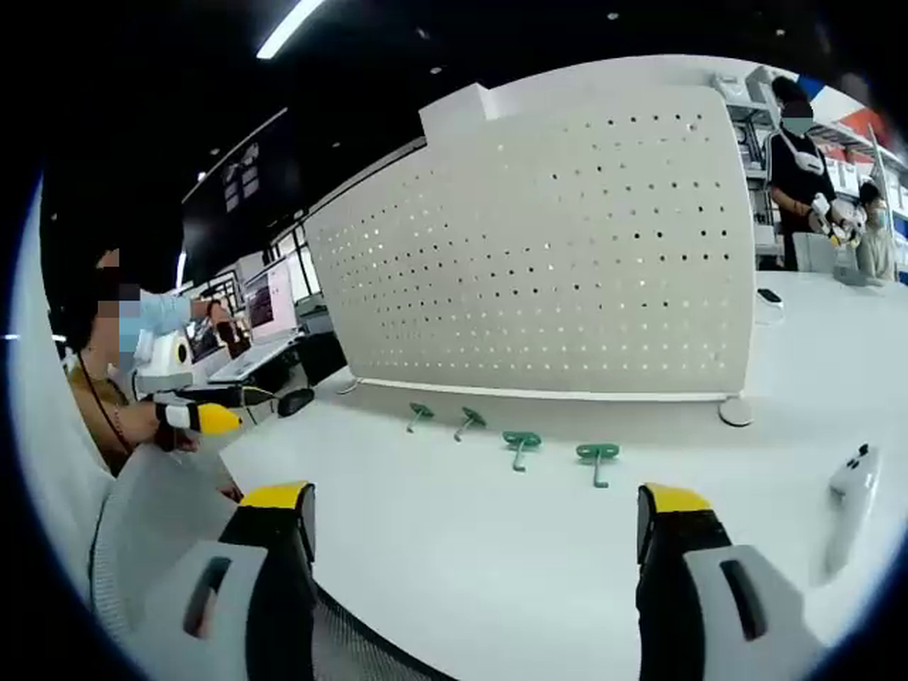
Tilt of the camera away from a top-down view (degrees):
72
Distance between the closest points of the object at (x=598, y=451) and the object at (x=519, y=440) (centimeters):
4.9
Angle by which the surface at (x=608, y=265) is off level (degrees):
90
